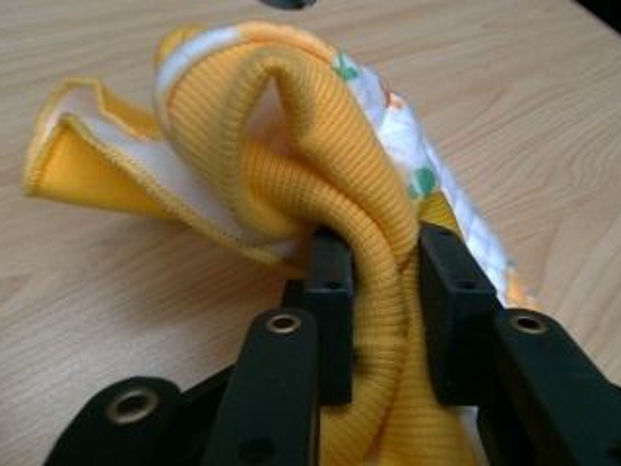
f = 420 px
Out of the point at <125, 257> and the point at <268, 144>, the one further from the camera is the point at <125, 257>.
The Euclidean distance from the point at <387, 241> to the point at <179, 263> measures 12 cm.
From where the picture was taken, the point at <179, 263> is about 19 cm away.
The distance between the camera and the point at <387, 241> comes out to 9 cm.
